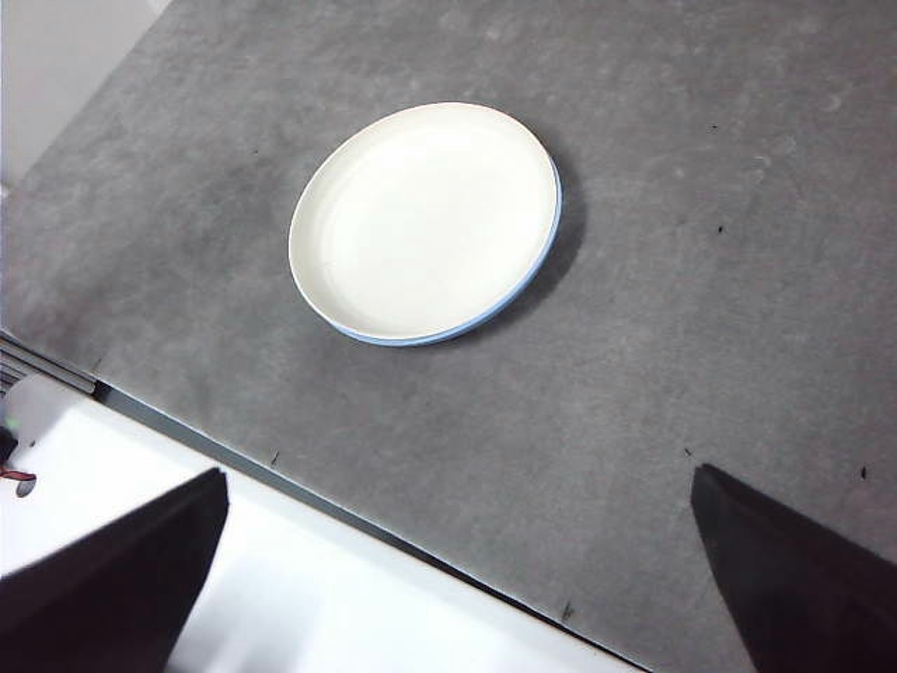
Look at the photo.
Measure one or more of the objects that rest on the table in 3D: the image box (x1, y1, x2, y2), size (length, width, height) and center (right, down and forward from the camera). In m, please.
- white plate: [289, 102, 562, 346], [0.204, 0.195, 0.029], [-0.022, -0.085, 0.474] m

